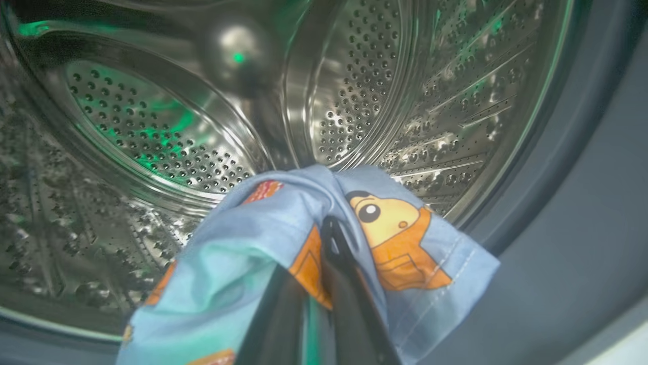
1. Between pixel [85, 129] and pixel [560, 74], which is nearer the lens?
pixel [560, 74]
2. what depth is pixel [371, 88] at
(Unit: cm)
40.8 centimeters
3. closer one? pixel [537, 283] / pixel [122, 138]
pixel [537, 283]
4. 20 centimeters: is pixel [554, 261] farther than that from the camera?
no
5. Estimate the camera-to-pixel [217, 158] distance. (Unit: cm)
39.8 centimeters
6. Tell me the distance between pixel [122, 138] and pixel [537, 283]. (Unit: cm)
46.6 centimeters
